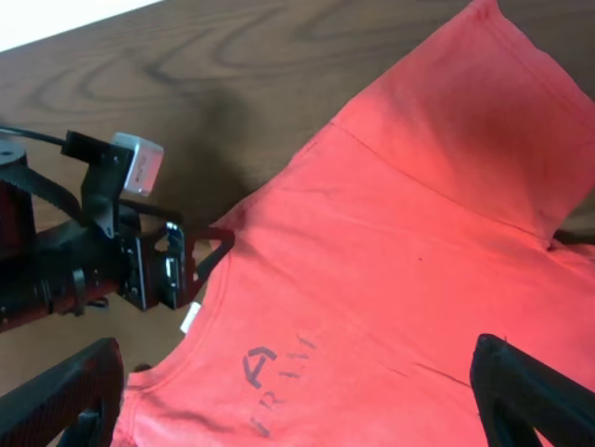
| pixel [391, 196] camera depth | 38 cm |
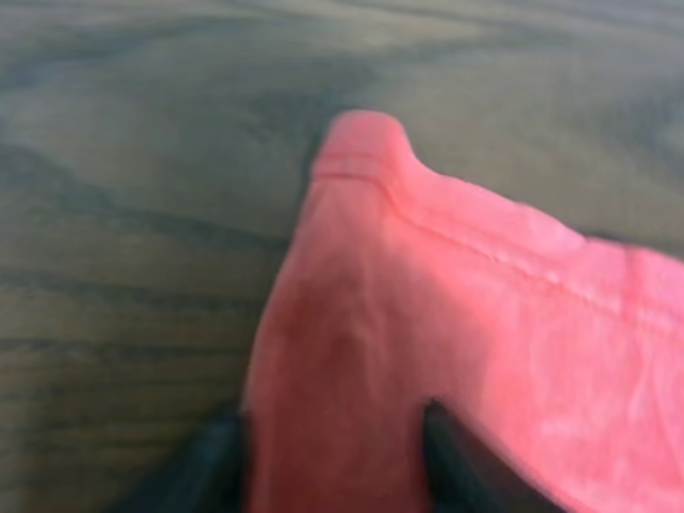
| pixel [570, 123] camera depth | 15 cm |
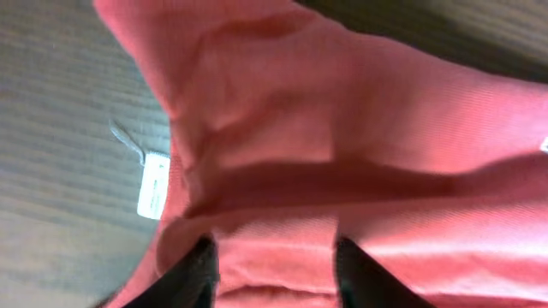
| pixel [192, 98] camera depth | 10 cm |
